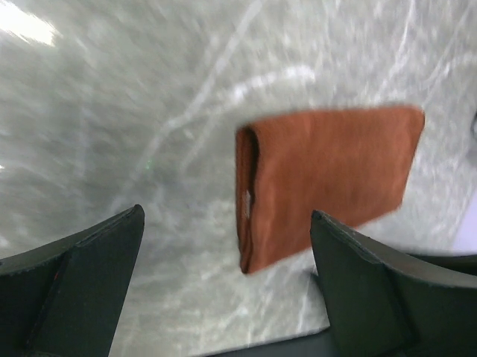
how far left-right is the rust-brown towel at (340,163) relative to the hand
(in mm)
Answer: right 120mm
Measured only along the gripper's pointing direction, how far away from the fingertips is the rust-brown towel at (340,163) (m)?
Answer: approx. 0.145m
